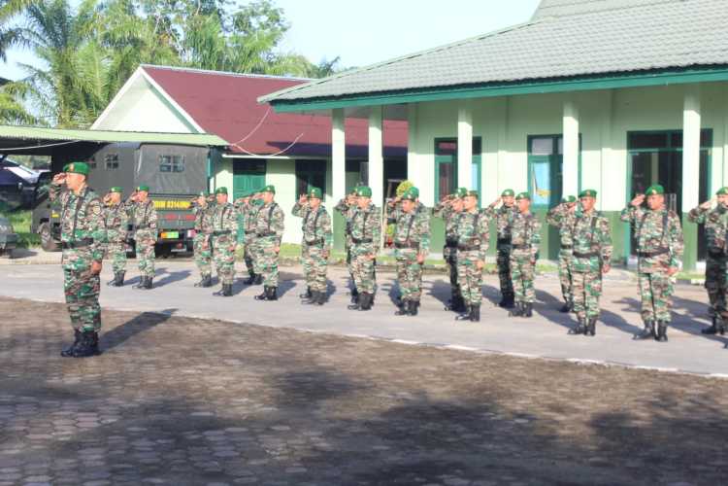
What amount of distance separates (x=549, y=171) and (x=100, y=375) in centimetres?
1641

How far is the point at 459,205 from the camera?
16.3 m

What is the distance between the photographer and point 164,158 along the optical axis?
29.3 m

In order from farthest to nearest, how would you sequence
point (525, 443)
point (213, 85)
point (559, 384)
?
point (213, 85), point (559, 384), point (525, 443)

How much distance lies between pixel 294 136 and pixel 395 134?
546cm

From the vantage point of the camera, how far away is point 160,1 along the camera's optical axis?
5812 cm

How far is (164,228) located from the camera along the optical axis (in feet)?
92.2

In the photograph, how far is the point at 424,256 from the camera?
16.4 meters

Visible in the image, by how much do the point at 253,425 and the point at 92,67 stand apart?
34.5 m

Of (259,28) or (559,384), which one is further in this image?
(259,28)

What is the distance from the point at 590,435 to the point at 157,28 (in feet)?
166

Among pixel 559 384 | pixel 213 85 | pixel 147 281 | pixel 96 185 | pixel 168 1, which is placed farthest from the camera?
pixel 168 1

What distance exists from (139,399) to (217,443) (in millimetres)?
1919

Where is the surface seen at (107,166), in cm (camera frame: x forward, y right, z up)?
(2955, -682, 202)

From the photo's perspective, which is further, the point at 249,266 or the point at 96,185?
the point at 96,185

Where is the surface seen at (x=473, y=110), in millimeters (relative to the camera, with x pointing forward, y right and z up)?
(27000, 2650, 3215)

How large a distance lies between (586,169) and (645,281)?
11.1 meters

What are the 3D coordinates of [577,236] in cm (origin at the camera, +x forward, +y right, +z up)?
(1441, 276, 8)

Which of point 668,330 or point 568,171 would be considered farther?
point 568,171

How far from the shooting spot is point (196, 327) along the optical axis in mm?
15062

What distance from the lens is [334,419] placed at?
8969 millimetres

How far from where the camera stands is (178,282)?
22172 mm

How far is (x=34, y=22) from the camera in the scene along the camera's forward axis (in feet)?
163
